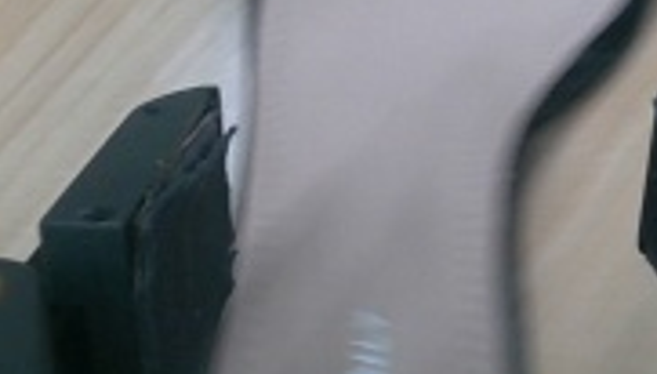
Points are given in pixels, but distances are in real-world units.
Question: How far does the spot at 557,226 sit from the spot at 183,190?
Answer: That's roughly 100 millimeters.

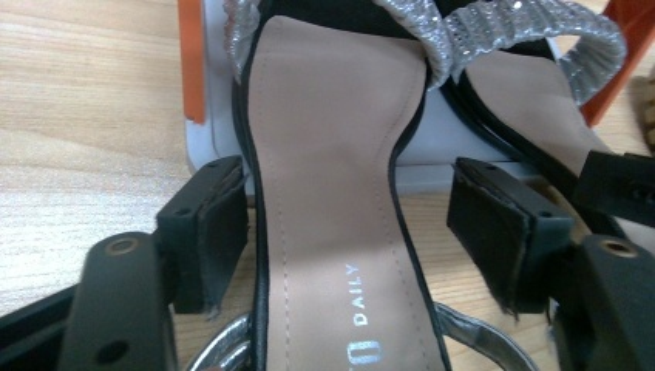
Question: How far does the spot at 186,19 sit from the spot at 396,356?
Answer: That's roughly 119 millimeters.

